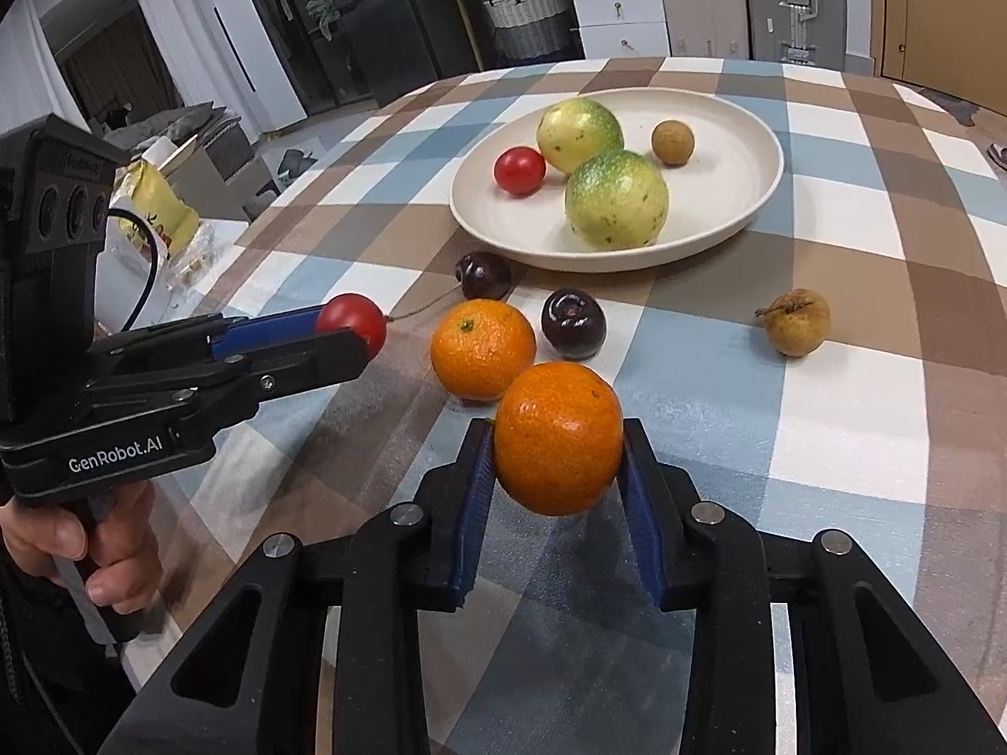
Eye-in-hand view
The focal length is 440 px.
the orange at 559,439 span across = 1.3 inches
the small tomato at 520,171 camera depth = 9.8 inches
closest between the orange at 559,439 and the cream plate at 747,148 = The orange
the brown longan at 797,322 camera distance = 5.6 inches
